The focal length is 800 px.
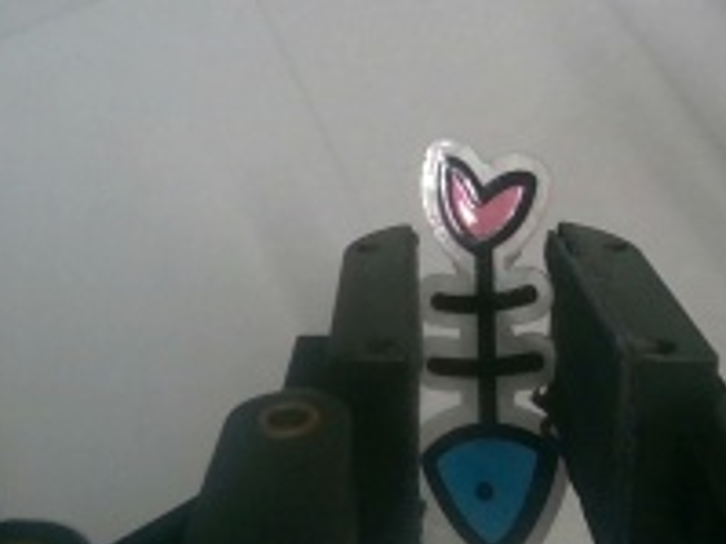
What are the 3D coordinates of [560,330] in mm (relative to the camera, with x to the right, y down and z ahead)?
(22, 7, 89)

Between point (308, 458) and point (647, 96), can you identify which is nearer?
point (308, 458)

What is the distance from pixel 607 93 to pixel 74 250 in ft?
0.489

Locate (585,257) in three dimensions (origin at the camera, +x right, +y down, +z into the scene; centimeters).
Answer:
(2.6, -0.2, 9.0)

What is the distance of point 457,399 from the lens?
0.086 metres

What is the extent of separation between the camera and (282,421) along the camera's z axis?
73 millimetres

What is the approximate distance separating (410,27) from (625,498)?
179 millimetres

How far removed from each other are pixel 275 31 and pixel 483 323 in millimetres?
170

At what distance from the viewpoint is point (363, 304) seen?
0.087 m

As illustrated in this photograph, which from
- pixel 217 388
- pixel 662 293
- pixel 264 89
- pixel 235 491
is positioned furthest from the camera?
pixel 264 89

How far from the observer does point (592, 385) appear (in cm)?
7.9

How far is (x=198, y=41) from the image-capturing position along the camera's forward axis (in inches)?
9.27

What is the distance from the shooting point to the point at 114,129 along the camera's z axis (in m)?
0.228

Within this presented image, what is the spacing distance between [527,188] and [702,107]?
14.7 centimetres

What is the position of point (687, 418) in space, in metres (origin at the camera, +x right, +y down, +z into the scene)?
(0.030, 0.014, 0.073)

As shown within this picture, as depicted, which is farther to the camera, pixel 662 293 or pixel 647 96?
pixel 647 96

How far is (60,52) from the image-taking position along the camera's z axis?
9.50 inches

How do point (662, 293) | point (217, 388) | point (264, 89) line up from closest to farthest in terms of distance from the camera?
point (662, 293) → point (217, 388) → point (264, 89)

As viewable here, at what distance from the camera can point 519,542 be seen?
83 millimetres

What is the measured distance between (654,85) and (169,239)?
13.7 centimetres

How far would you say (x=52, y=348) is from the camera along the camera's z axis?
206 millimetres

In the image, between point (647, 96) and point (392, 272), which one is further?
point (647, 96)

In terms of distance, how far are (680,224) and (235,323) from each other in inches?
4.50
